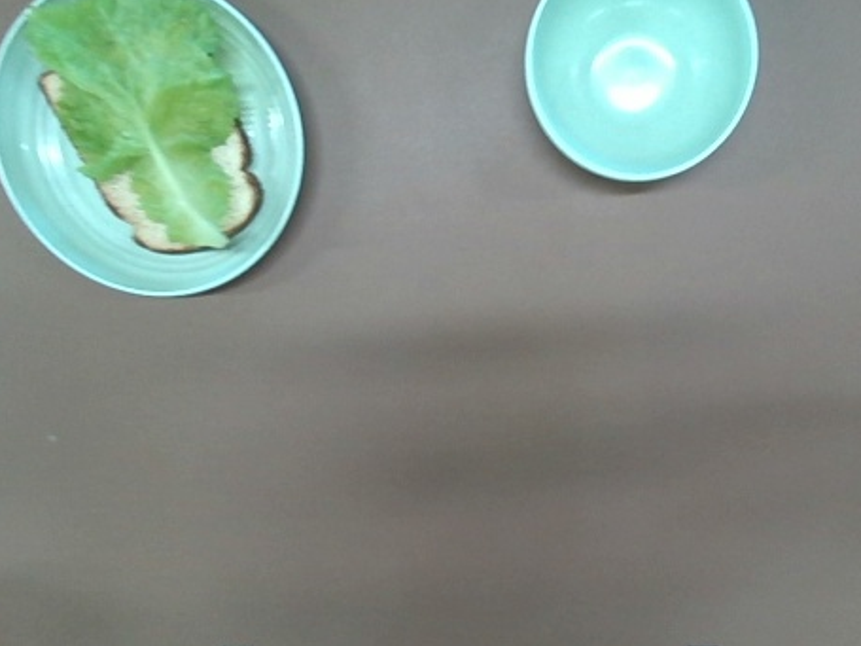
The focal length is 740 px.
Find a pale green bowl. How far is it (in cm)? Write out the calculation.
Location: (640, 46)
Opposite edges: (525, 57), (757, 57)
Apparent span = 757 - 525 = 232 px
Real span ≈ 13.6 cm
Distance from the camera = focal length * real span / apparent span = 740 * 13.6 / 232 = 43.4 cm
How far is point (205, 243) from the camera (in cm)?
44.6
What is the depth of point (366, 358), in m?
0.523
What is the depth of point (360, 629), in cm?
57.3
